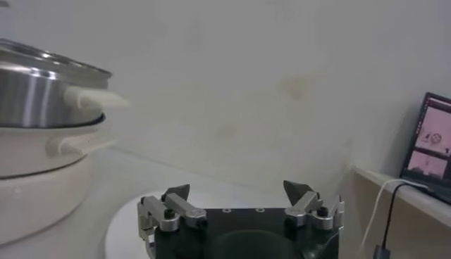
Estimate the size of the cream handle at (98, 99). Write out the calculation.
Actual size: about 8.8 cm
Opposite edges: (64, 95), (129, 104)
Size in pixels = sqrt((129 - 64)^2 + (104 - 95)^2) = 66 px
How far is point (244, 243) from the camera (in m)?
0.13
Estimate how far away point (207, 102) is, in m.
0.65
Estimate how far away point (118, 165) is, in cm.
56.6
